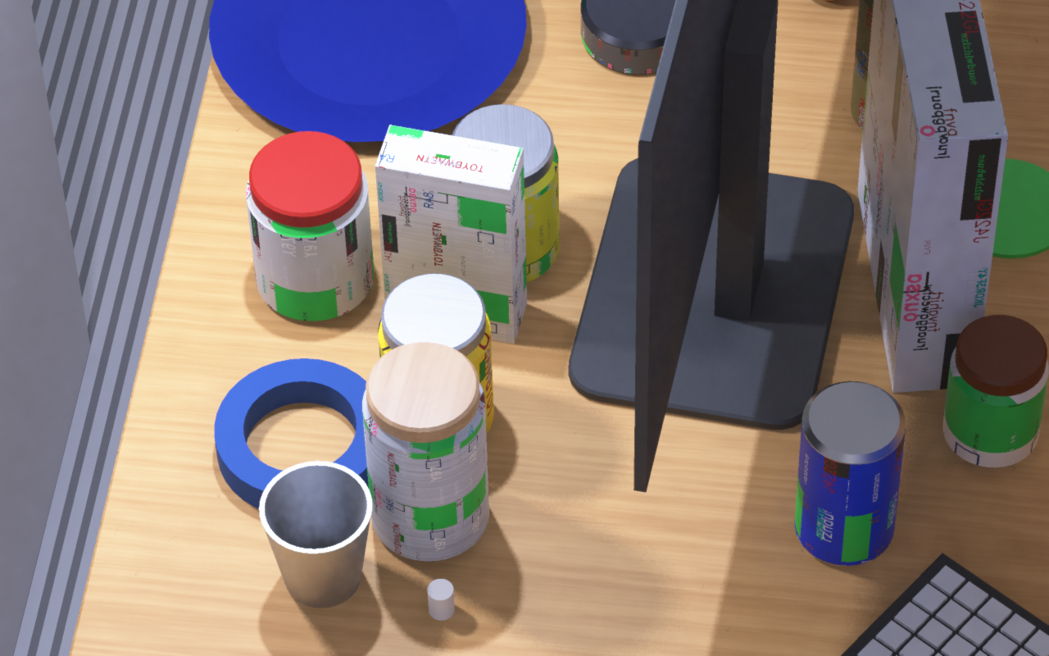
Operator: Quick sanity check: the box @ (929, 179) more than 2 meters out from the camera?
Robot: Yes.
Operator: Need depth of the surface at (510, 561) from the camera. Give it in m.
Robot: Around 2.45 meters.
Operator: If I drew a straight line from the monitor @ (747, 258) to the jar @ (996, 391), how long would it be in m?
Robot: Around 0.20 meters.
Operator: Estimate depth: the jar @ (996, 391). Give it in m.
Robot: Around 2.42 meters.
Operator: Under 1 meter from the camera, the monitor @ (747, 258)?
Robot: No.
